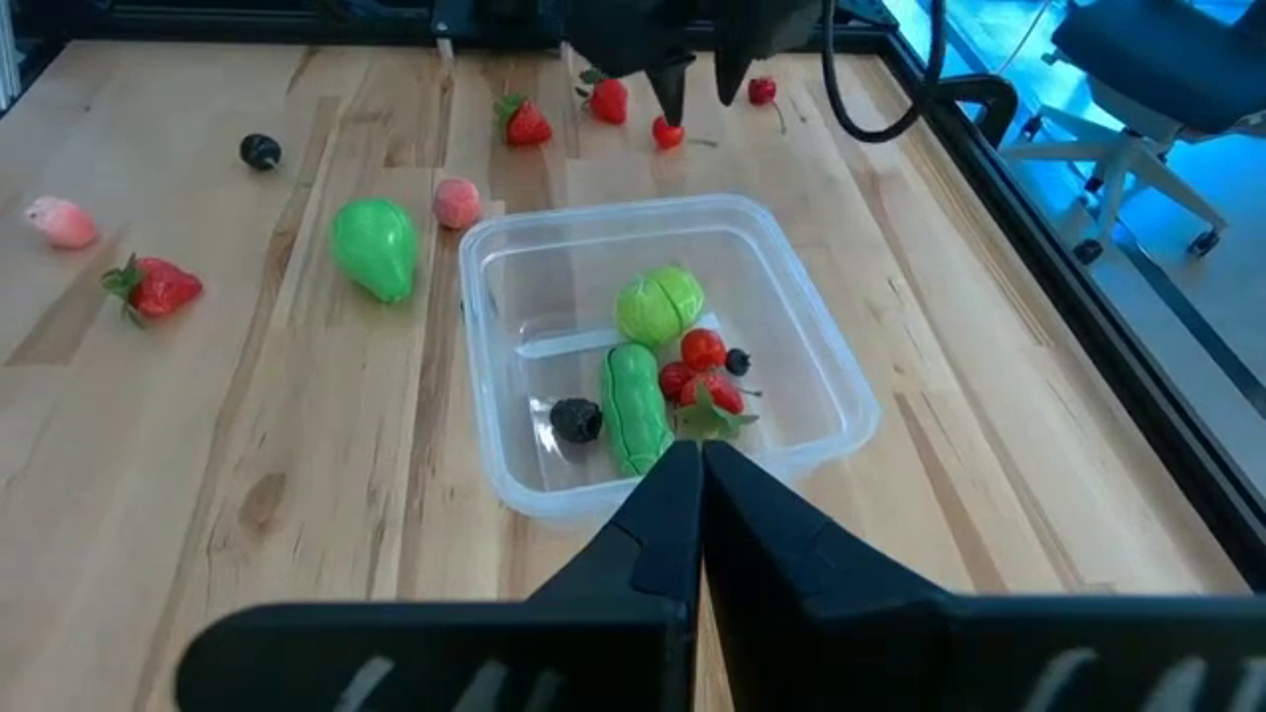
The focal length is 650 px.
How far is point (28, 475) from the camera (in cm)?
29.9
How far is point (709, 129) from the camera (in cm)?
53.0
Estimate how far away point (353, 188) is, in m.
0.445
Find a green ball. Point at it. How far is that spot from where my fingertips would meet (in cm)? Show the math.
Where the fingertips would meet: at (708, 468), depth ≈ 10.9 cm
Green ball: at (659, 307), depth ≈ 35.6 cm
Ahead = object depth - fingertip depth = 35.6 - 10.9 = 24.7 cm
Right of the fingertips ≈ -0.3 cm
Down from the fingertips ≈ -4.7 cm
Distance = sqrt(ahead^2 + right^2 + down^2) = sqrt(24.7^2 + (-0.3)^2 + (-4.7)^2) = 25.1 cm
